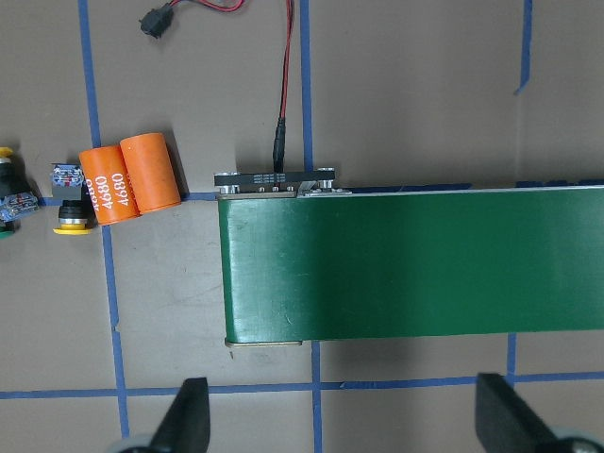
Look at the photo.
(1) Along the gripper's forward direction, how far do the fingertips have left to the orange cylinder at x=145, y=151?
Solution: About 31.0 cm along the axis.
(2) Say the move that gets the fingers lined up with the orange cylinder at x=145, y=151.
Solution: Shift it 18.1 cm to the left and 10.3 cm up.
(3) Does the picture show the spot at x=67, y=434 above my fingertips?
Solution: No.
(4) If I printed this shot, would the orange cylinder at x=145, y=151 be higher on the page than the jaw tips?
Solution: Yes.
